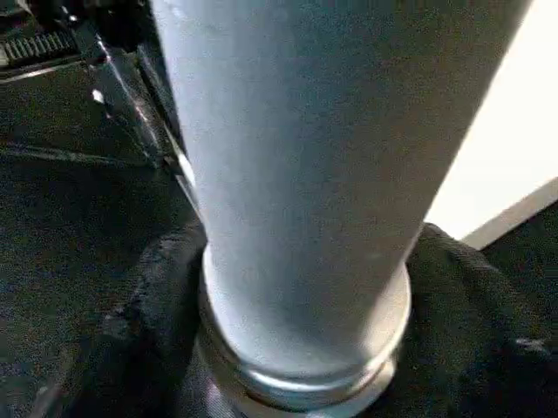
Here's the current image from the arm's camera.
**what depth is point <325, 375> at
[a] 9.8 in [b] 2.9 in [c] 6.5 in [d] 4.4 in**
[b]

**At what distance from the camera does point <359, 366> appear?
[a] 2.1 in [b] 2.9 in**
[b]

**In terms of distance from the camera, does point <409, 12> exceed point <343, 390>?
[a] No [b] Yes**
[a]

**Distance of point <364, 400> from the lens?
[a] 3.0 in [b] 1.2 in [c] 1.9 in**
[a]

